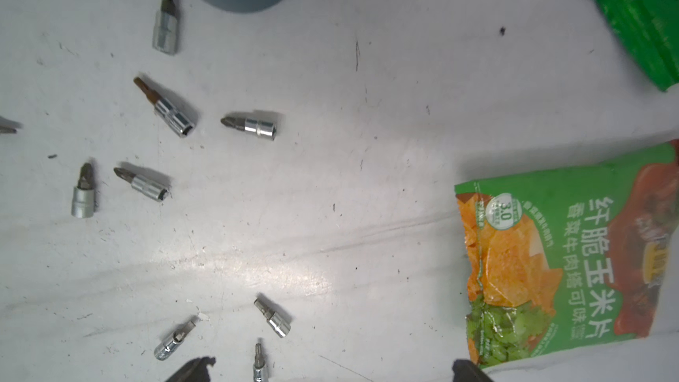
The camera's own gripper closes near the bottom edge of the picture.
* **forward gripper travel left to the small green snack bag located at (x=634, y=7):** 11.4 centimetres.
* **fingertip-to-small green snack bag located at (x=634, y=7) lateral offset:** 16.1 centimetres to the right.
* **Aim at the small green snack bag located at (x=634, y=7) image vertical direction:** Up.
